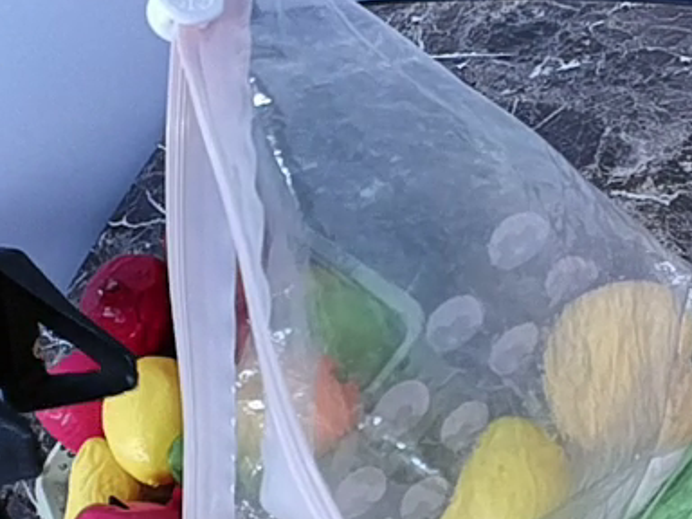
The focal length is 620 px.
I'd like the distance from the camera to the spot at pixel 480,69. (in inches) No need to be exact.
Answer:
20 inches
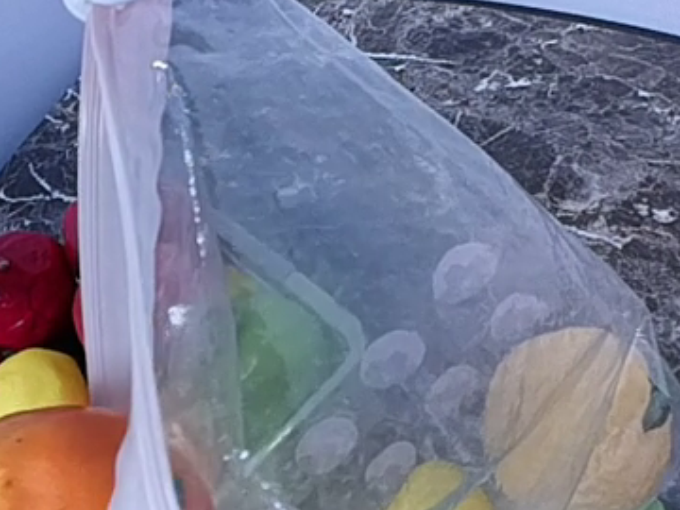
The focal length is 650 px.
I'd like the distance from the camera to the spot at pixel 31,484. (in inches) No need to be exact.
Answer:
3 inches
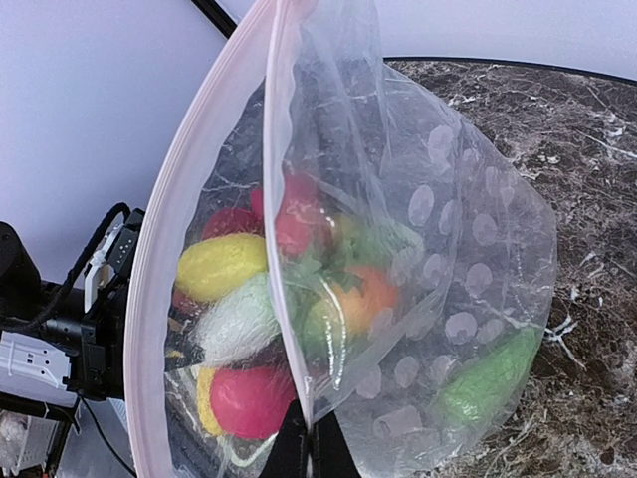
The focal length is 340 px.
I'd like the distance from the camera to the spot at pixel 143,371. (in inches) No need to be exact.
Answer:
4 inches
